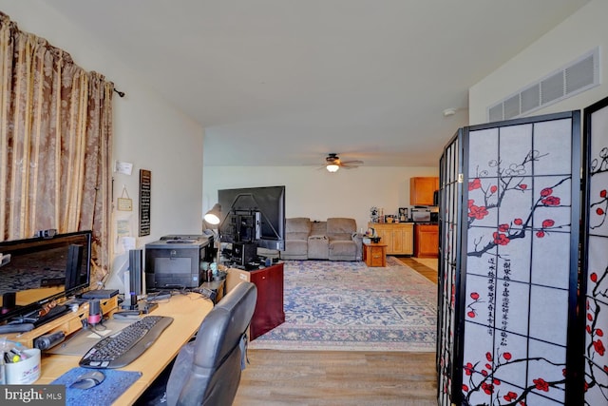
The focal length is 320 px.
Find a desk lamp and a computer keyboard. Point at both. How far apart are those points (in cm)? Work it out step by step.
Desk lamp: pixel (215, 221), depth ≈ 227.8 cm
Computer keyboard: pixel (125, 343), depth ≈ 119.4 cm
Gap in the image plane ≈ 40.1 cm
Depth gap = 227.8 - 119.4 = 108.4 cm
Distance = √(gap in the image plane² + depth gap²) = √(40.1² + 108.4²) = 115.6 cm
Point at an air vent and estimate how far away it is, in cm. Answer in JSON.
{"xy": [550, 88], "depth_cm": 146.1}
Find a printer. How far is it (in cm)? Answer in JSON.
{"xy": [177, 261], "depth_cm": 181.5}
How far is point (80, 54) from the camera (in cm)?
149.9
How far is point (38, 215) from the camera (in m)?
1.284
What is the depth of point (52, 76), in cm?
132.6
